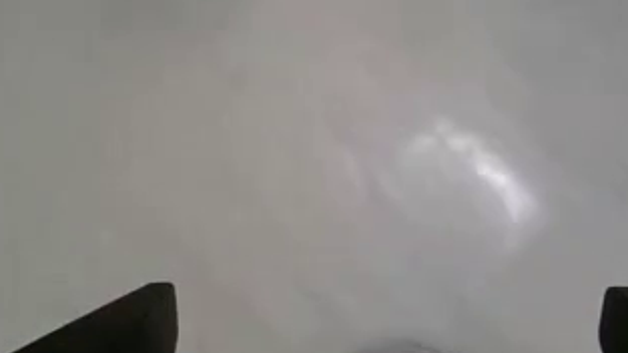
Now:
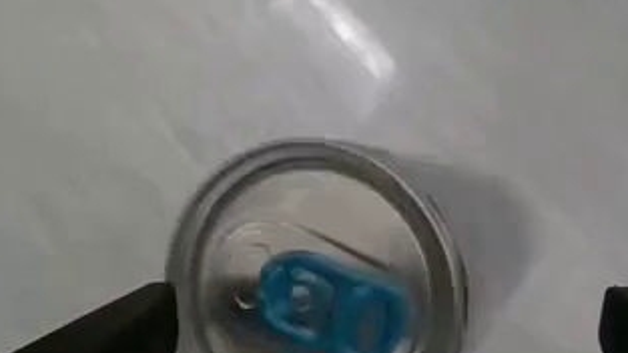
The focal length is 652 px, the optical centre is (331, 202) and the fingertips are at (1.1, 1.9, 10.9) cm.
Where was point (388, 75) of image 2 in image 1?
[527, 216]
